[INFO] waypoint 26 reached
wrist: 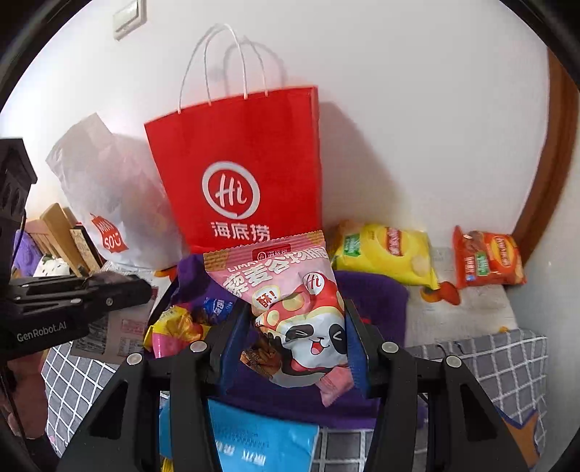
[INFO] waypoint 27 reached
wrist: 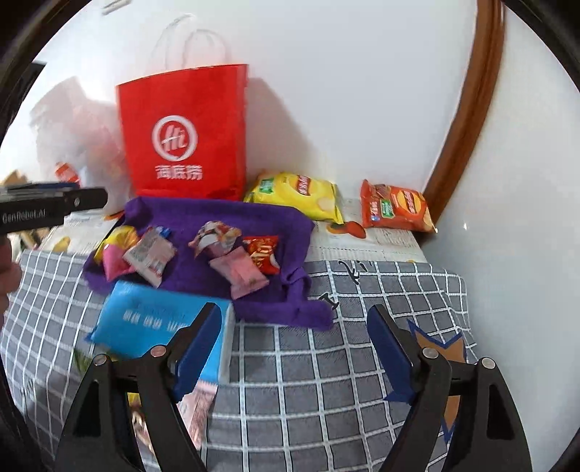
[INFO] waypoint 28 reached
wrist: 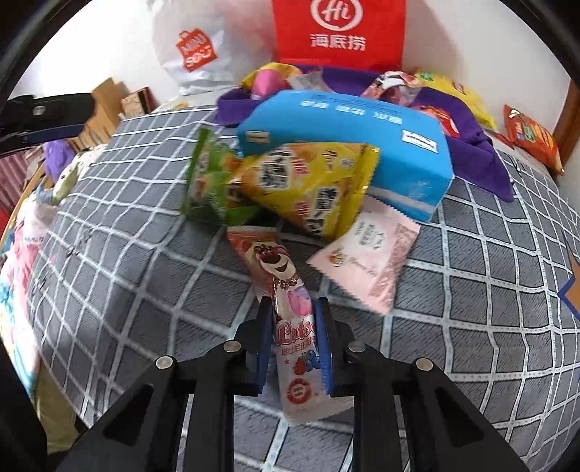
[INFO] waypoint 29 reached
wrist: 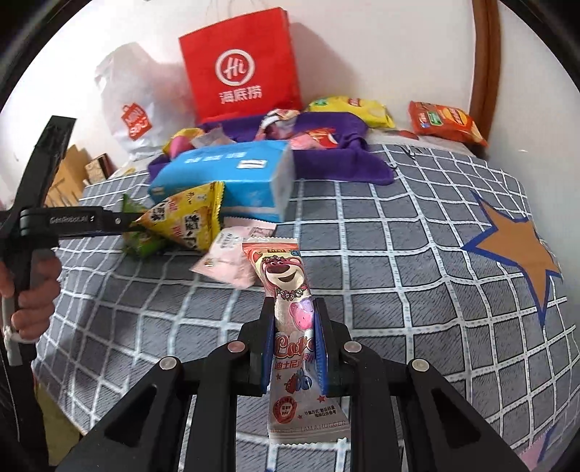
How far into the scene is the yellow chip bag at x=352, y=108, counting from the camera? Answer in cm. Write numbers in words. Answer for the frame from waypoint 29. thirty-eight centimetres
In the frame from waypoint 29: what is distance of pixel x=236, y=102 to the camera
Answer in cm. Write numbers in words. thirty-nine centimetres
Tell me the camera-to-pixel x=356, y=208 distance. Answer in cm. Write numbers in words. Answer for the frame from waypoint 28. thirteen centimetres
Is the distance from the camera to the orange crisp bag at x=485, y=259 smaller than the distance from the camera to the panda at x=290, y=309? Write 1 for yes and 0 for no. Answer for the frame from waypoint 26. 0
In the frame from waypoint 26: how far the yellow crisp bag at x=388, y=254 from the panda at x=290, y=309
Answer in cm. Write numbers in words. twenty-seven centimetres
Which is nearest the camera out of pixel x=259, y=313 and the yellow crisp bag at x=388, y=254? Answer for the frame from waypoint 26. pixel x=259, y=313
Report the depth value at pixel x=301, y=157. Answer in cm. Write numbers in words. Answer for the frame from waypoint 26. twenty-two centimetres
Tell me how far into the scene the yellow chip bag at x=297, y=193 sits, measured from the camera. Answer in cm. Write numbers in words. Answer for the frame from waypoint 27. forty-two centimetres
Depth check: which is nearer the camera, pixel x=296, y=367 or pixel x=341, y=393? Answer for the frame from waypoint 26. pixel x=296, y=367
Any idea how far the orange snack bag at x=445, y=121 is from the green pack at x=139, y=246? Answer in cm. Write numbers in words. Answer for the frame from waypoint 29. fifty-eight centimetres
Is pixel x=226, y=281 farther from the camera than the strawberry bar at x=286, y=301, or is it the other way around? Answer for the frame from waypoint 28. pixel x=226, y=281
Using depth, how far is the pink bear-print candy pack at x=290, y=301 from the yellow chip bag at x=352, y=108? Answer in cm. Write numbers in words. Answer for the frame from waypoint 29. forty-three centimetres
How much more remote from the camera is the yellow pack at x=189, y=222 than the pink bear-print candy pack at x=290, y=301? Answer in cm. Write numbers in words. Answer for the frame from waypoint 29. eight centimetres
